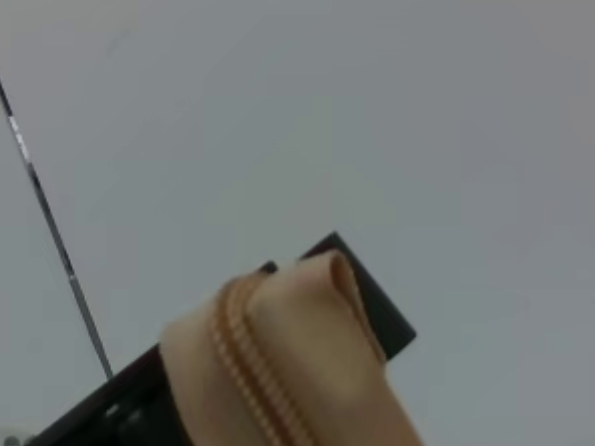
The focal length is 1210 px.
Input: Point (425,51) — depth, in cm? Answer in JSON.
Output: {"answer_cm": 64.9}
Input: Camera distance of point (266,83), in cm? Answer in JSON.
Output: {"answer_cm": 63.8}
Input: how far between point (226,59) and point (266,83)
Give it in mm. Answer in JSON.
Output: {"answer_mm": 24}
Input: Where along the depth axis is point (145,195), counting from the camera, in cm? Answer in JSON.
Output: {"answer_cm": 64.0}
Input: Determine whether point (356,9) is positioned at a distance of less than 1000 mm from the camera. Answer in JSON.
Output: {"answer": true}
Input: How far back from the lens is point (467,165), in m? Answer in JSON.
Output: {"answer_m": 0.666}
